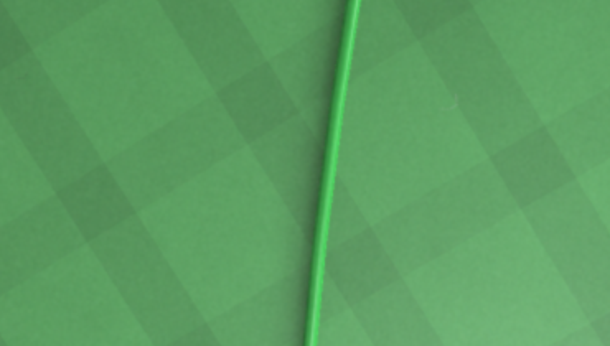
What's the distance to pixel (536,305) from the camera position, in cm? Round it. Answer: approximately 27 cm
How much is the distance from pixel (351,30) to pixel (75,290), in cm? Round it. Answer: approximately 11 cm
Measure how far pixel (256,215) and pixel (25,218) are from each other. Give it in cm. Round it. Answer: approximately 7 cm
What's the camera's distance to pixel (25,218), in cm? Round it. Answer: approximately 27 cm
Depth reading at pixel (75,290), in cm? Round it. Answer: approximately 27 cm
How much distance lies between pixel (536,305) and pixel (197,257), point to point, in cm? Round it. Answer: approximately 9 cm
